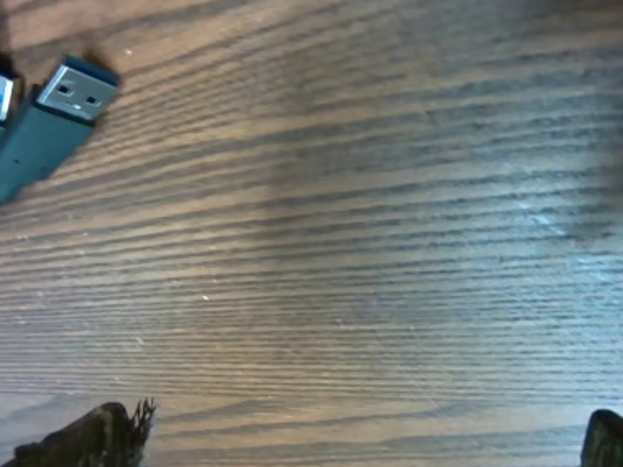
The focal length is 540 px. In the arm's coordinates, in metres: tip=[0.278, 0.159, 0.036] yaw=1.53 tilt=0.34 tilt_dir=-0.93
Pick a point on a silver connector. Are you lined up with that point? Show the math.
Silver connector: pixel (79, 92)
Where the gripper would land: (419, 274)
Gap right in the image ≈ -0.081 m
Gap up in the image ≈ 0.039 m
Image right, in the arm's axes = (cos(yaw), sin(yaw)) = (cos(1.53), sin(1.53)) = (0.041, 0.999)
Image up, in the arm's axes = (-sin(yaw), cos(yaw)) = (-0.999, 0.041)
Move = gap right × image right + gap up × image up = -0.081 × (0.041, 0.999) + 0.039 × (-0.999, 0.041) = (-0.042, -0.079) m
New position = tip + move = (0.278, 0.159) + (-0.042, -0.079) = (0.236, 0.080) m
Length of the move = √((-0.042)² + (-0.079)²) = 0.089 m
Lined up (within 0.02 m)? 0.089 ≥ 0.02, so no
